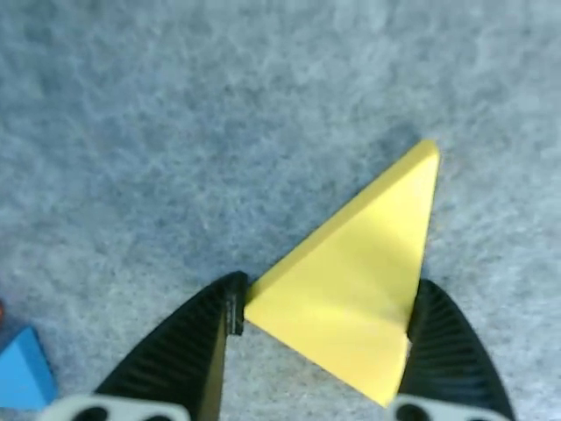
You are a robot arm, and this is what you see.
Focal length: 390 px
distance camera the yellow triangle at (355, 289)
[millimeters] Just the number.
108

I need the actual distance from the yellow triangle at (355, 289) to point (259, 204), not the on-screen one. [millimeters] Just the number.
35

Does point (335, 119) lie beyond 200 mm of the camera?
No.

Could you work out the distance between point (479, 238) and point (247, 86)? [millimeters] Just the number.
72

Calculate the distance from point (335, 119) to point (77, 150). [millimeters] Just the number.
64

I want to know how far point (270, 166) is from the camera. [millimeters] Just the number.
98

